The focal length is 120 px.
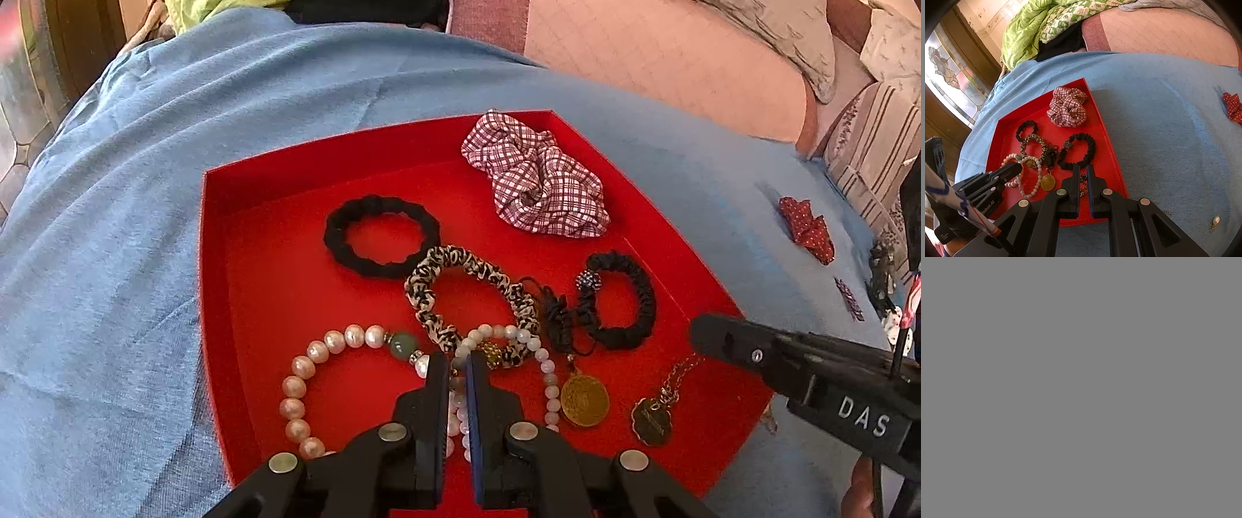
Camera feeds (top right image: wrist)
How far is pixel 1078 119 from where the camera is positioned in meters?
0.179

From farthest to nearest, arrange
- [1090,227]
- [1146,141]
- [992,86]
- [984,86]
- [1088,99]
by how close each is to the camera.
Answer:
[992,86]
[984,86]
[1088,99]
[1146,141]
[1090,227]

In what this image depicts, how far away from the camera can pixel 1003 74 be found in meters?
0.585

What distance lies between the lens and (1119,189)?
0.428 feet

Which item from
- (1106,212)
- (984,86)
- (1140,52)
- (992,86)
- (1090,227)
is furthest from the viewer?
(992,86)

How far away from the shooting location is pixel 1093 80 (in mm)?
272

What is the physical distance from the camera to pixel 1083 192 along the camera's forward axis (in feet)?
0.471

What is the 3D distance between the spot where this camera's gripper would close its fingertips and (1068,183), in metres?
0.039

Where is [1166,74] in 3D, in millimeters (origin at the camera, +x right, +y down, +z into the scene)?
(199, -146, 205)

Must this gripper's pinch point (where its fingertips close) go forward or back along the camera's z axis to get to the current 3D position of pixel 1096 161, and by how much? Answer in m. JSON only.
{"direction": "forward", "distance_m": 0.031}

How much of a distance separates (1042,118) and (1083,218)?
203 millimetres

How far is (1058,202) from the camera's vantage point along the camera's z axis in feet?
0.229

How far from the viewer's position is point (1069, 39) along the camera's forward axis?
40.1 centimetres

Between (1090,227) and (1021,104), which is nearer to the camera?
(1090,227)

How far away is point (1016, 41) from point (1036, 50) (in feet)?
0.380

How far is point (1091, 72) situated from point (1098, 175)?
0.886 ft

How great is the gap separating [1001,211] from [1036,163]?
0.125 meters

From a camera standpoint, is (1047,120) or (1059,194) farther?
(1047,120)

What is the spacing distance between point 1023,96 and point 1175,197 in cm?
42.4

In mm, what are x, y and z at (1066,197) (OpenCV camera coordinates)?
(-10, 41, 75)

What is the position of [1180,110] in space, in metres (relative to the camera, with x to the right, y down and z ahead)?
(0.167, -0.043, 0.151)

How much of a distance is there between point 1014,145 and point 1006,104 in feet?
0.642

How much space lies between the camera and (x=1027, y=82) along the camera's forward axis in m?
0.374

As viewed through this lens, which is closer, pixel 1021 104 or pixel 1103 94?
pixel 1103 94

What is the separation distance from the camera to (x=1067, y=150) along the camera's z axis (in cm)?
18.4

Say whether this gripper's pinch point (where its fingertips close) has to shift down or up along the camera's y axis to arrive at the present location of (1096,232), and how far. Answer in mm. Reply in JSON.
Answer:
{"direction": "down", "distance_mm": 79}

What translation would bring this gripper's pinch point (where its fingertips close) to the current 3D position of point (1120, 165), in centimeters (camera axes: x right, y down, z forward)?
(4.9, 0.1, 2.0)
